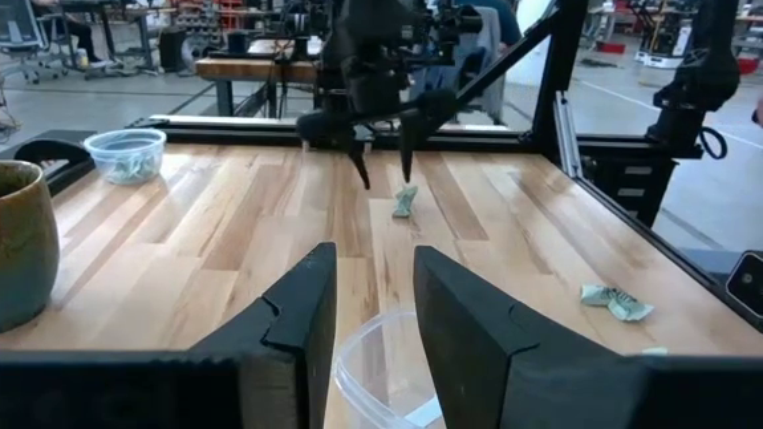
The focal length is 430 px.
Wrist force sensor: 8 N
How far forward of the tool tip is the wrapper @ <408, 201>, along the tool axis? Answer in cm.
41.9 centimetres
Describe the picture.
A robot's wrist camera looks past two black gripper fingers at a wooden table with small pale green wrapped items, clear plastic containers and a mug, with another robot arm and a workshop behind.
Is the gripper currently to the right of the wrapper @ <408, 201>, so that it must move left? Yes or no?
no
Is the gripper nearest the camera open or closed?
It is open, with a gap between its two black fingers.
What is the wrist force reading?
8 N
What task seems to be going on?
Robot arms seem to be picking up small wrapped items from a table, perhaps to put them in containers.
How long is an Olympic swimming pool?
An Olympic swimming pool is 50 metres long.
